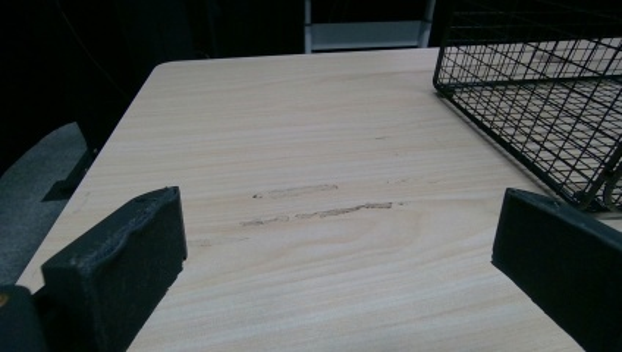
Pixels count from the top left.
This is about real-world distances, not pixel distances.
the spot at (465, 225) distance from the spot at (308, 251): 98 mm
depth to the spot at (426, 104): 341 mm
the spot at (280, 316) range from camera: 149 mm
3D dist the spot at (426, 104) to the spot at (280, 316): 276 mm
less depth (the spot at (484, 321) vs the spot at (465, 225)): the spot at (484, 321)
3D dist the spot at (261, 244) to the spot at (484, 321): 119 mm
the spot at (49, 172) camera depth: 1451 mm
